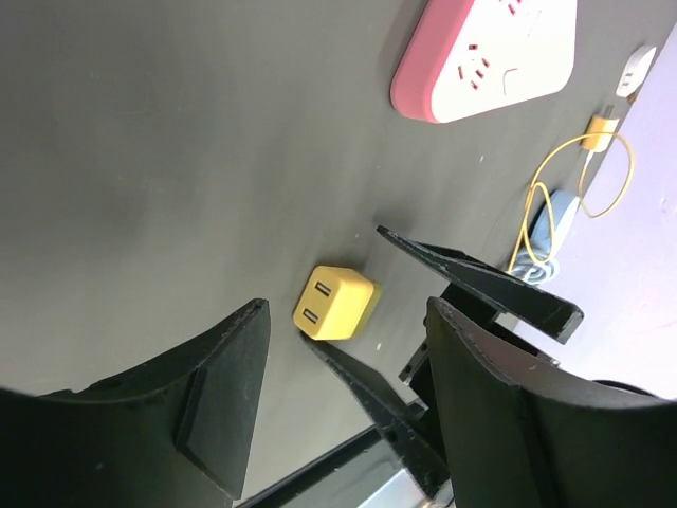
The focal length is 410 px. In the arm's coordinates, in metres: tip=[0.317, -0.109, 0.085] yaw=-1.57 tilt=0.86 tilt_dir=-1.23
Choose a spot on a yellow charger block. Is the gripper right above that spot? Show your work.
Yellow charger block: pixel (336, 302)
Spot straight below the gripper: (231, 235)
Error right in the picture ≈ 0.045 m
Error up in the picture ≈ -0.056 m
Picture right, in the arm's axes = (cos(yaw), sin(yaw)) = (cos(-1.57), sin(-1.57)) = (0.001, -1.000)
Picture up, in the arm's axes = (-sin(yaw), cos(yaw)) = (1.000, 0.001)
Move = error right · picture right + error up · picture up = 0.045 · (0.001, -1.000) + (-0.056) · (1.000, 0.001) = (-0.056, -0.045) m
Goal = tip + move = (0.317, -0.109) + (-0.056, -0.045) = (0.261, -0.154) m
Distance to move = √((-0.056)² + (-0.045)²) = 0.072 m
Lined up (within 0.02 m)? 0.072 ≥ 0.02, so no
